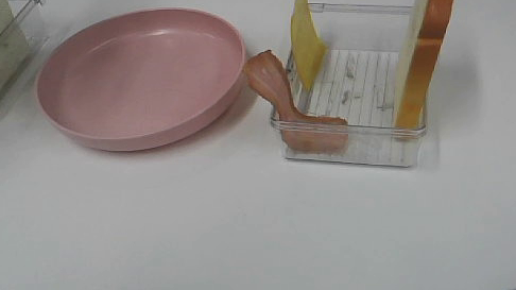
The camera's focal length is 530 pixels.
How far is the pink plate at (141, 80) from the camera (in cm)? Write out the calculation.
Physical span ~ 19.7 cm
Edge pixels: (40, 103), (244, 57)
Span in the image = sqrt((244 - 40)**2 + (103 - 57)**2) = 209 px
Distance = focal length * physical span / span in the image = 530 * 19.7 / 209 = 50.0 cm
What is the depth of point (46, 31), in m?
0.627
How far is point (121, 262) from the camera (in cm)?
41.7
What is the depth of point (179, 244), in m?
0.426
